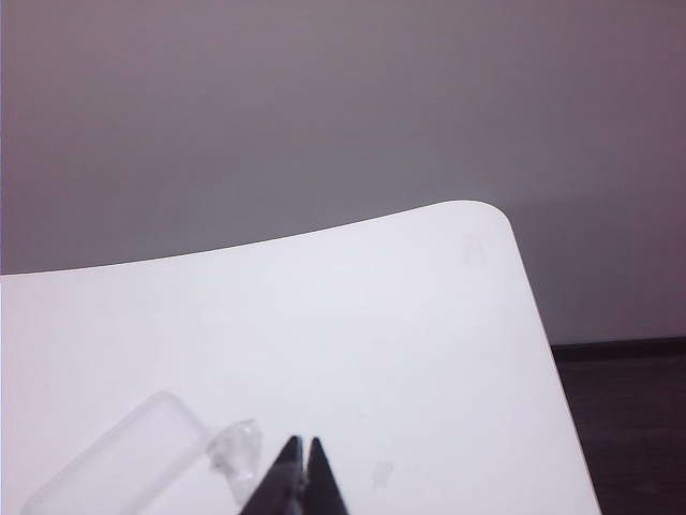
Estimate depth: point [325, 180].
(A) 53.4 cm (B) 114.0 cm (C) 36.6 cm (D) 78.1 cm
=> D
Is point [474, 52] set back farther from the camera than point [264, 234]?
(A) Yes (B) No
=> B
Point [556, 135] is how far from the camera?
(A) 25.4 cm (B) 42.1 cm (C) 69.8 cm
=> C
How much distance separates the camera from point [518, 385]?
(A) 18.5 cm (B) 31.5 cm
=> B
Which is the more faraway one, point [142, 47] or point [125, 240]?
(A) point [125, 240] (B) point [142, 47]
=> A
